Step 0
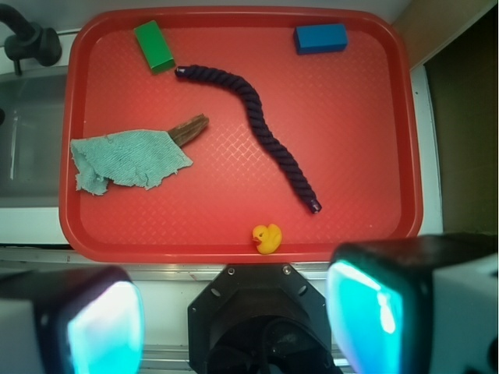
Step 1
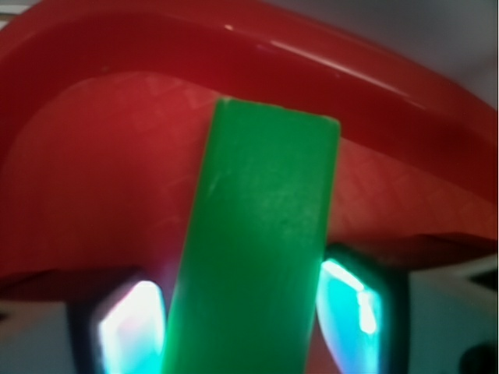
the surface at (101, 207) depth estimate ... 84 mm
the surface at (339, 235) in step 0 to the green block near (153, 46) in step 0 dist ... 322 mm
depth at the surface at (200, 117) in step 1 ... 87 mm
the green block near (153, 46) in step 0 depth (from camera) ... 308 mm
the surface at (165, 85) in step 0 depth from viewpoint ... 314 mm
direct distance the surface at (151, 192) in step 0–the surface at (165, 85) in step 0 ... 133 mm
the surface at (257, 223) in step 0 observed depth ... 301 mm
